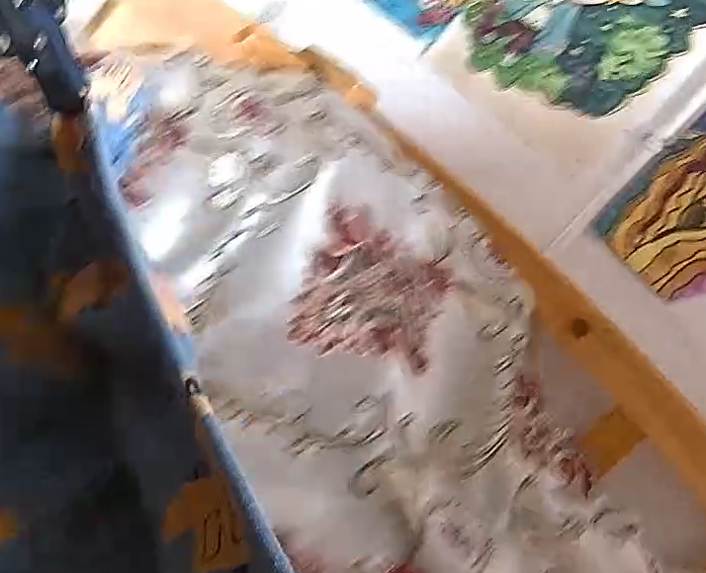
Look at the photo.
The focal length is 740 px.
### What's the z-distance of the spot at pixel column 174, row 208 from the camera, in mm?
513 mm

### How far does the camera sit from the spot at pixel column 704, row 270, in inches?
30.4 in

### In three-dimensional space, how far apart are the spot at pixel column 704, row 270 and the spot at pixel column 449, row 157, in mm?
337 mm

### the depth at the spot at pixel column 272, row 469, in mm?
447 mm

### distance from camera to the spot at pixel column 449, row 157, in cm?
91.8 cm

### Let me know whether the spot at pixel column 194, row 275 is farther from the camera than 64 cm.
No

